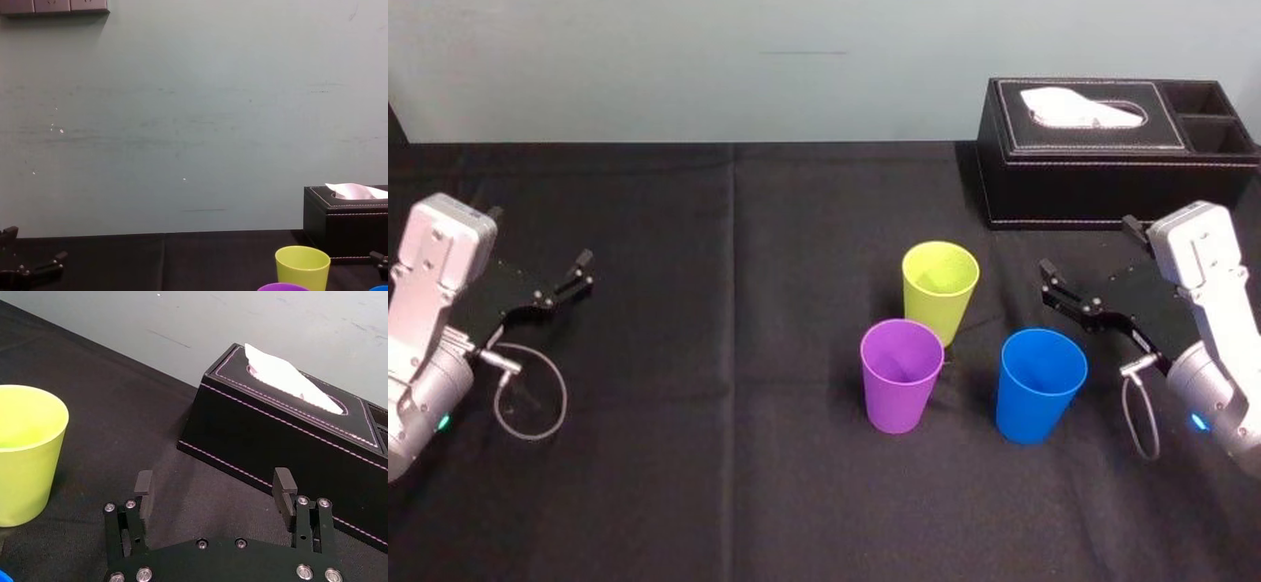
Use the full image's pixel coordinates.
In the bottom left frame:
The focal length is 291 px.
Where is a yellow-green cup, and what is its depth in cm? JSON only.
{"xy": [8, 454], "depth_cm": 15.3}
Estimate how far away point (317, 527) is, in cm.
14.6
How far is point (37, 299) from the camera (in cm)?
78.6
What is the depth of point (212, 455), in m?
0.305
